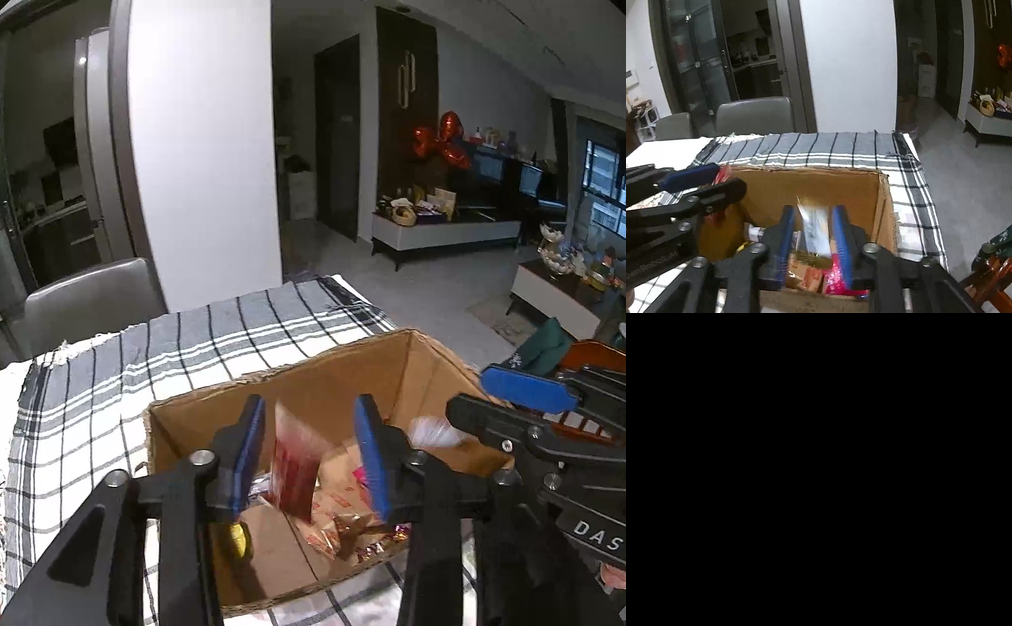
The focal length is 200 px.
[request] Which of these is closer to the viewer: point (974,120) or the open cardboard box seen at (811,187)?
[reply] The open cardboard box seen at (811,187)
[request] Quick one: point (980,113) nearer the lens than point (884,39)? True or false?
[reply] False
[request] Tell me how far into the scene point (876,7) sits, measured from the camera.
[reply] 3 feet
[request] If I'm looking through this camera, how far away is point (711,77)?
[reply] 5 feet
[request] Can you tell how far point (780,113) is from the camera?
[reply] 2 feet
[request] At what distance from the camera does point (724,95) appear?
[reply] 5 feet
[request] how far is the open cardboard box seen at (811,187) from point (876,7) in real life
[reply] 4 feet
